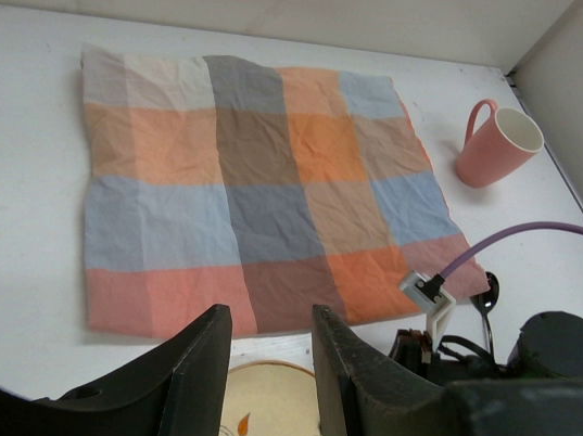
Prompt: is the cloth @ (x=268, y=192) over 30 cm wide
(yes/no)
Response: Yes.

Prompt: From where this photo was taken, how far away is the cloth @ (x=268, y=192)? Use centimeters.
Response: 50.9 cm.

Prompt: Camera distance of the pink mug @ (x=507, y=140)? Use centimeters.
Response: 55.7 cm.

